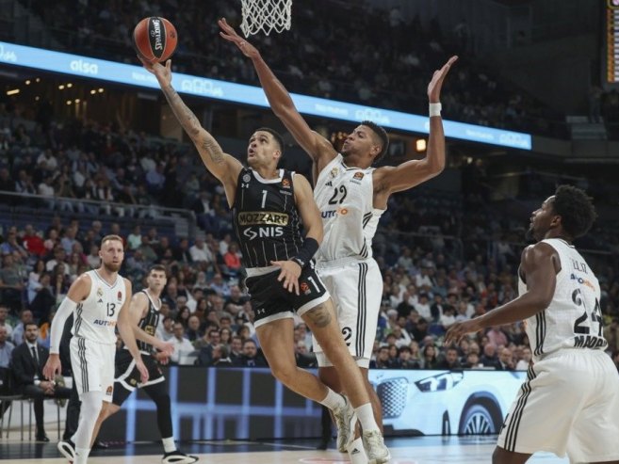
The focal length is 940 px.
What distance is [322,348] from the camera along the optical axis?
19.0ft

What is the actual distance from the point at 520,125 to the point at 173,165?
9.68 metres

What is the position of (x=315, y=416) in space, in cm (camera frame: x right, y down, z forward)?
(8, 260, 1320)

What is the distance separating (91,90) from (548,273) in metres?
20.7

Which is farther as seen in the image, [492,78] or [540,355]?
[492,78]

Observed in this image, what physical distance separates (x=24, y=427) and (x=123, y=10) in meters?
10.2

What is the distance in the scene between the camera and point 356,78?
78.4 feet

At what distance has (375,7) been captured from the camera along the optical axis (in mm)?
27265

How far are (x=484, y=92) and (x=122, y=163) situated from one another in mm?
11656

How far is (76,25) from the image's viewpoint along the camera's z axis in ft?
61.4

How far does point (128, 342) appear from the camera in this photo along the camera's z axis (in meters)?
8.66

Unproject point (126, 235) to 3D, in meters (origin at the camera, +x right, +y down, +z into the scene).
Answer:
(-3.46, 0.07, 17.74)

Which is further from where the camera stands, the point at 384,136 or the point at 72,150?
the point at 72,150

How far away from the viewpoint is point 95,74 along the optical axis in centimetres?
1775

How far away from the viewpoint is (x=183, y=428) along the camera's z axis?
12032 mm

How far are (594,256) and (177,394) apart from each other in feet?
57.8

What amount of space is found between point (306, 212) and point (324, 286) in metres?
0.50

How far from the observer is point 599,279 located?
2501cm

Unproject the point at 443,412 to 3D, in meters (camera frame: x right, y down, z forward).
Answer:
(1.98, 2.68, 13.87)

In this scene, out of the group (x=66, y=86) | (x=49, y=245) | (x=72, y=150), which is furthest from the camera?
(x=66, y=86)

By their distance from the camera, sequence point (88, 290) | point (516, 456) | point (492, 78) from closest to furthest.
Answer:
point (516, 456) → point (88, 290) → point (492, 78)

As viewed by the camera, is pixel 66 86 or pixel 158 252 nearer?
pixel 158 252

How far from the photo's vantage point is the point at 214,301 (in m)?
15.1
